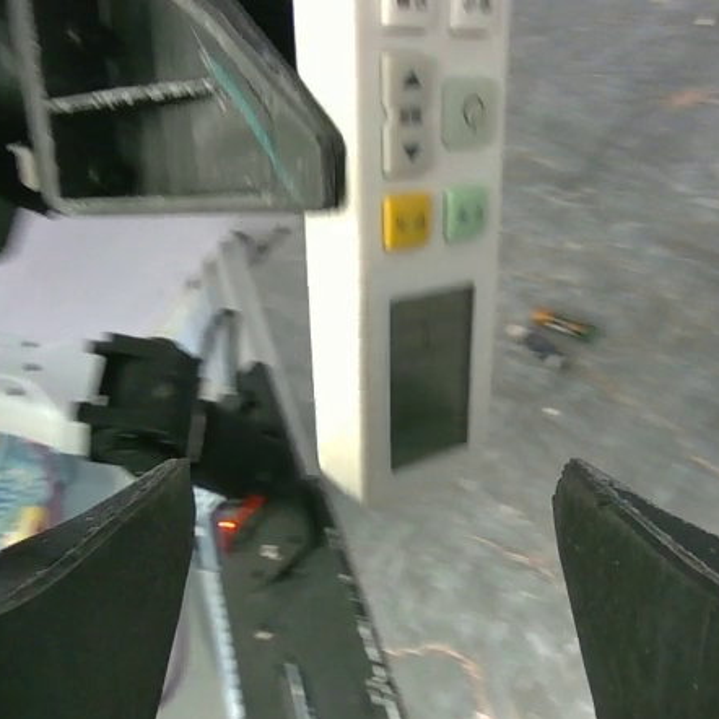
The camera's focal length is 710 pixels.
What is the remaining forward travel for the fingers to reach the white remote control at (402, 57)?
3.3 cm.
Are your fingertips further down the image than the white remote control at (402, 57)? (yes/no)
Yes.
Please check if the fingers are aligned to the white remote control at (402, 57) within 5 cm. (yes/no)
No.
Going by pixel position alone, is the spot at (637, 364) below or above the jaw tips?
Above.
